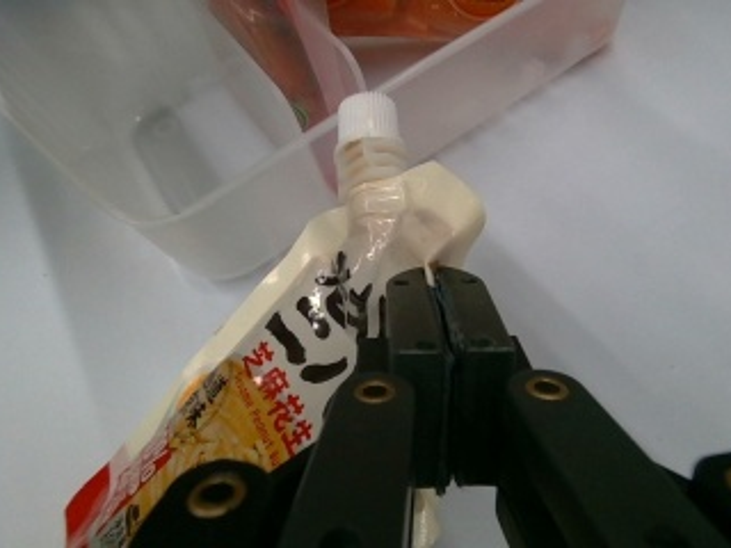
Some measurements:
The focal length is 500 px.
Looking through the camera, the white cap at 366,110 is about 117 millimeters away.
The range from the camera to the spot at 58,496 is 166 millimeters.
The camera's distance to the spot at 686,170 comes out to 180 millimeters.
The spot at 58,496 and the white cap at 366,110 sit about 157 millimeters from each other.
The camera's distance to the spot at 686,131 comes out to 189 millimeters.
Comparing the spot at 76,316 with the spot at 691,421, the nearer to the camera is the spot at 691,421.
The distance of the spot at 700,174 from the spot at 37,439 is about 257 millimeters.
